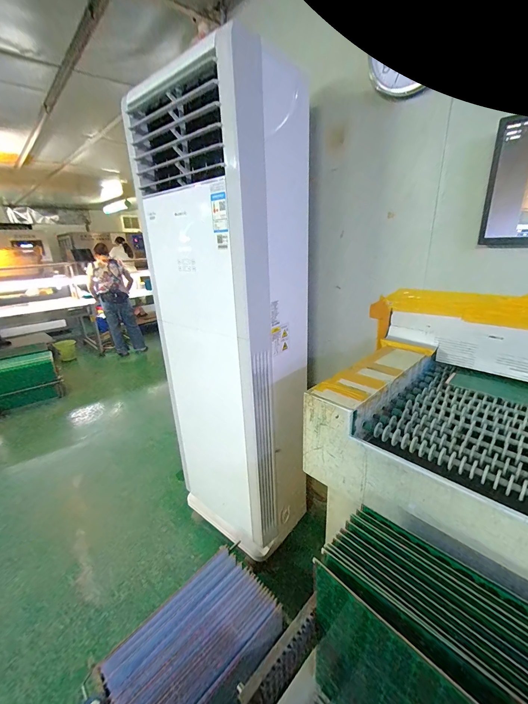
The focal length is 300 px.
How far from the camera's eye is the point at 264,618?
102.6 centimetres

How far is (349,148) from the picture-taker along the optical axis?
4.002ft

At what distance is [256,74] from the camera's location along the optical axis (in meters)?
0.861

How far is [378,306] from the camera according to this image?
4.189 feet

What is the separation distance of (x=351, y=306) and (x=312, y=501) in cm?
119.0

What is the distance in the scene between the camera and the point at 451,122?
944 mm

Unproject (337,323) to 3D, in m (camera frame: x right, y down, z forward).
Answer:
(0.350, -0.137, 1.404)

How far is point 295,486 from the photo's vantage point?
1.542 metres

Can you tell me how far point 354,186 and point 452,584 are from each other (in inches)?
51.82

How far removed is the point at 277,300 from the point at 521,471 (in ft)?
2.741

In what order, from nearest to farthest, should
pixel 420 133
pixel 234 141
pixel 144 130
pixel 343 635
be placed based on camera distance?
pixel 343 635 → pixel 234 141 → pixel 420 133 → pixel 144 130

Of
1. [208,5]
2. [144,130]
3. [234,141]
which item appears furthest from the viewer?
[208,5]

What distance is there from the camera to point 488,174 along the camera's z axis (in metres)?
0.862

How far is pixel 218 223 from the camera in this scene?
3.275ft

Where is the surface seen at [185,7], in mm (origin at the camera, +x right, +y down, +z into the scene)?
(-400, -1765, 1514)

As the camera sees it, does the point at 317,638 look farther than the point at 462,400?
No

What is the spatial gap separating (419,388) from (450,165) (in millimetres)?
737

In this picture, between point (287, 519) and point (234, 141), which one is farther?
point (287, 519)

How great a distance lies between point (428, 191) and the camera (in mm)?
1035

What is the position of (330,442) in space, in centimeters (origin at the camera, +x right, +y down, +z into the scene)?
(18.1, 24.6, 80.5)

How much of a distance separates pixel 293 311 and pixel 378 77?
874mm

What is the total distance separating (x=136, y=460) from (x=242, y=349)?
190.2 cm

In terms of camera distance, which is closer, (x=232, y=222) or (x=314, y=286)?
(x=232, y=222)
